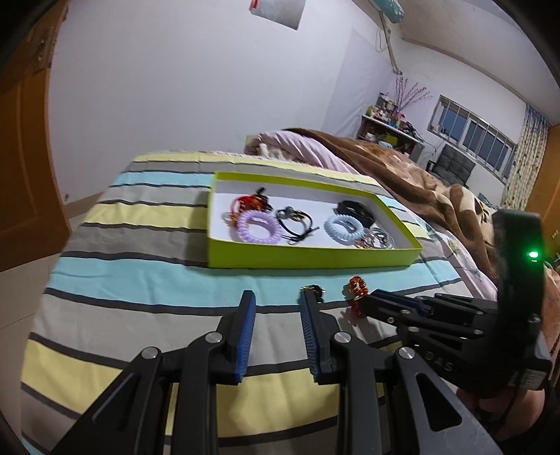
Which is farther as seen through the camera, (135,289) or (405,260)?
(405,260)

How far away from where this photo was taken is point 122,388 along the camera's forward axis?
0.045 meters

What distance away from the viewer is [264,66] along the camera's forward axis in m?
1.057

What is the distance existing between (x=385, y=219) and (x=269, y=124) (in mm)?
1374

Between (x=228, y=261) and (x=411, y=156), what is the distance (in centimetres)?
246.1

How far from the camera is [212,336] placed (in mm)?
80

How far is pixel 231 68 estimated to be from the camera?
37.42 inches

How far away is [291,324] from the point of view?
0.170 metres

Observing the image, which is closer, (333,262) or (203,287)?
(203,287)

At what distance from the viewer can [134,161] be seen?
336 millimetres

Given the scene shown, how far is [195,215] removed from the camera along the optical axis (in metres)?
0.249

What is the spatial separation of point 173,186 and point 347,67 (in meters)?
2.055

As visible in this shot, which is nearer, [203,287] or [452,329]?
[452,329]

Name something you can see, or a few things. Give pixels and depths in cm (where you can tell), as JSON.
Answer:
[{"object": "lime-green tray", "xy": [308, 257], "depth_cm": 20.9}, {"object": "cluttered shelf", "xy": [389, 119], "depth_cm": 203.9}, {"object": "brown blanket", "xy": [403, 168]}, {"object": "red beaded bracelet", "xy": [355, 291]}]

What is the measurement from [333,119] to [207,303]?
6.984 feet

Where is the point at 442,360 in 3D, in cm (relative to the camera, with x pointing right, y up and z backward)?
(9.4, -6.8, -8.0)

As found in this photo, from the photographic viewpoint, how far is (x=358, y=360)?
0.211 feet

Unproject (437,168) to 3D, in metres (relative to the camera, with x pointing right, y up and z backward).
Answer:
(1.825, 0.826, -1.839)
